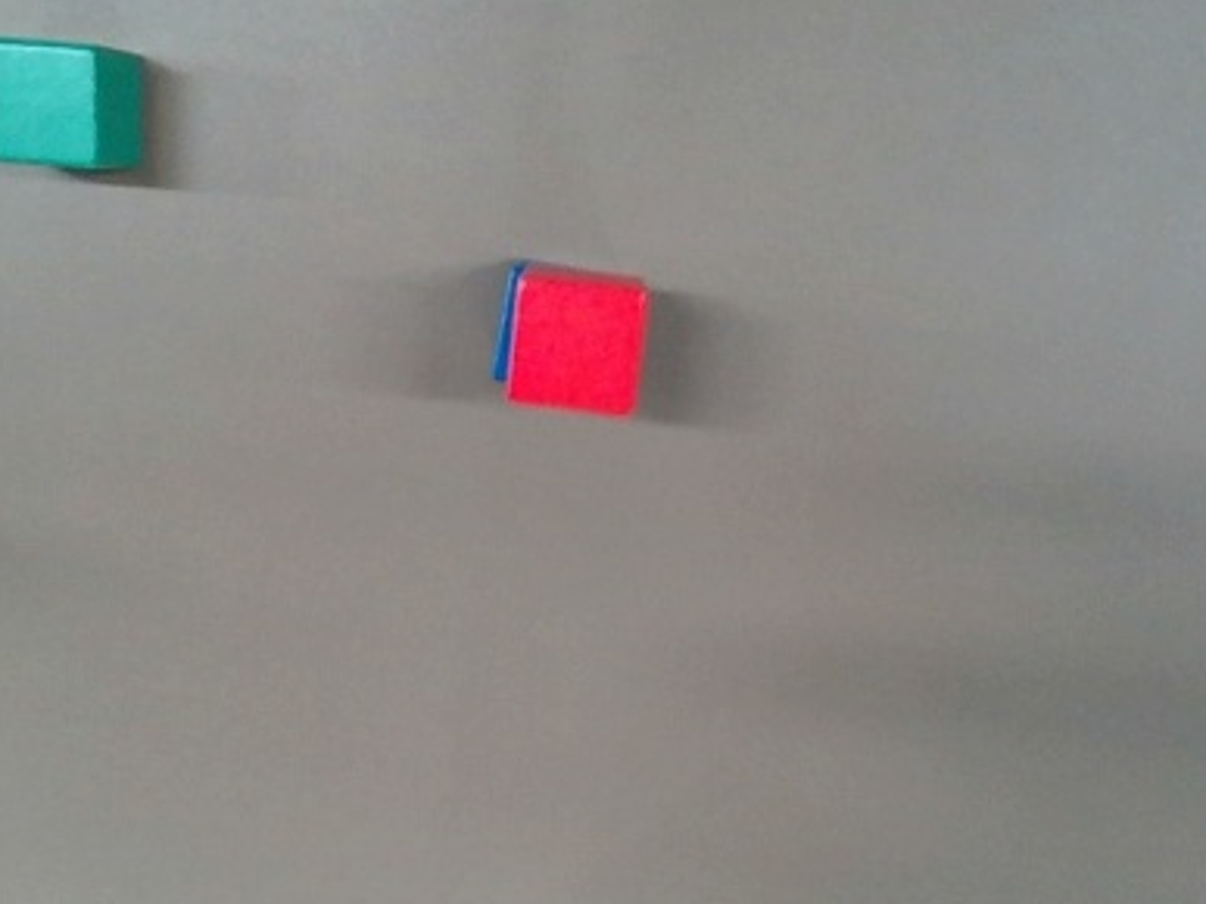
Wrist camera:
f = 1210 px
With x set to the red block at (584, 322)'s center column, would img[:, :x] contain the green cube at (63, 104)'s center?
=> yes
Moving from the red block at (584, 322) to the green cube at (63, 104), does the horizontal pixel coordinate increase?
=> no
